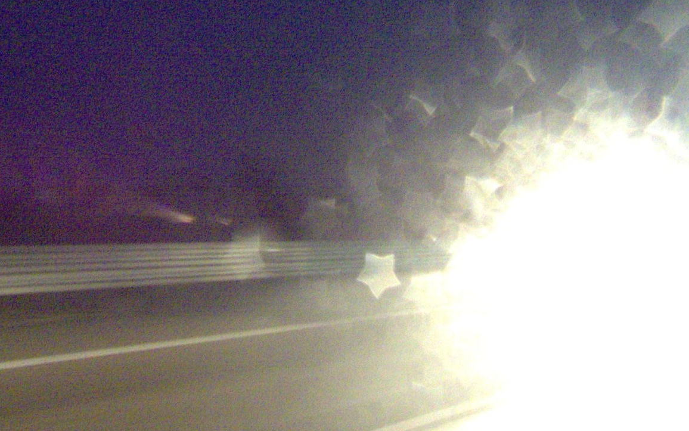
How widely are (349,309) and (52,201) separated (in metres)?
65.7

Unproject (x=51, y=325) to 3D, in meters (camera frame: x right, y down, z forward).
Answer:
(-4.53, 1.65, 8.91)

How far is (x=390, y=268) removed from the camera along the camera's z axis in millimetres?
14786

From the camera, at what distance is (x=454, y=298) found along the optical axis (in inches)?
466

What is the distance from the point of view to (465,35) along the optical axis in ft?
3.85

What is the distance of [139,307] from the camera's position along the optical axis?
392 inches

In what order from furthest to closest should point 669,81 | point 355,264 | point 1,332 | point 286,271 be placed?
point 355,264, point 286,271, point 1,332, point 669,81

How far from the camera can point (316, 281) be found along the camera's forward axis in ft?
43.8

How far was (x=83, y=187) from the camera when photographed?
62.6m

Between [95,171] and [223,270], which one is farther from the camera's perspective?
[95,171]

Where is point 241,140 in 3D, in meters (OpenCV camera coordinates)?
(-0.31, -0.21, 1.75)

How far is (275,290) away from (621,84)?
1005 cm

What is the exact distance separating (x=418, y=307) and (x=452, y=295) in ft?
6.71

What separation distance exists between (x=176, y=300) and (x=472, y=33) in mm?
10570

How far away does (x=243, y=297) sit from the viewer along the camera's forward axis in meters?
11.5

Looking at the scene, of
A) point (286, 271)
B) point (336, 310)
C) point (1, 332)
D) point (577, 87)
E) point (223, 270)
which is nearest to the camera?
point (577, 87)

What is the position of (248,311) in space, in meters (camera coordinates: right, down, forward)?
(-1.61, 1.55, 9.82)

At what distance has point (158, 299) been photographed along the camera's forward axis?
1089 centimetres

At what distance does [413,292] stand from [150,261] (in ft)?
18.1

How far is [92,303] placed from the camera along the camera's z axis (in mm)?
9790

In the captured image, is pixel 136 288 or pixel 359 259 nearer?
pixel 136 288

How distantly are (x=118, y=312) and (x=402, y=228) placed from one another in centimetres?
5989

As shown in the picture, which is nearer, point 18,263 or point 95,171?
point 18,263
